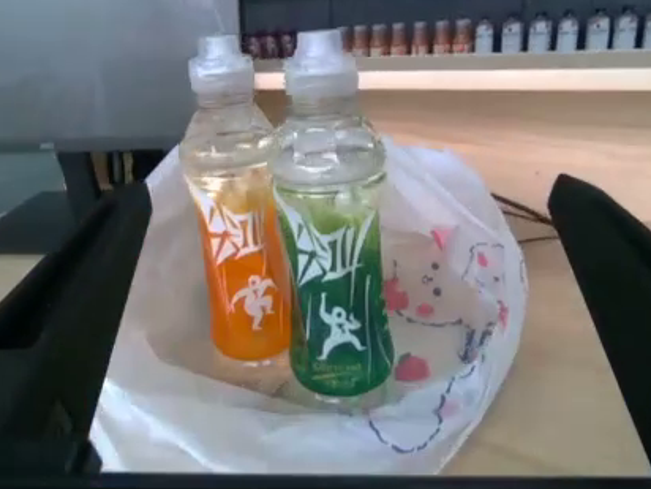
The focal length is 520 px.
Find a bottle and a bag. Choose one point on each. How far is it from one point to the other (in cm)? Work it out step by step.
Bottle: at (228, 149), depth ≈ 31.1 cm
Bag: at (199, 413), depth ≈ 29.6 cm
Gap across the image ≈ 15.2 cm
Depth gap = 31.1 − 29.6 = 1.5 cm
Total distance = √(gap across the image² + depth gap²) = √(15.2² + 1.5²) = 15.3 cm
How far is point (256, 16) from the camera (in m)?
2.125
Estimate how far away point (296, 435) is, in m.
0.295
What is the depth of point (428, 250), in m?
0.441
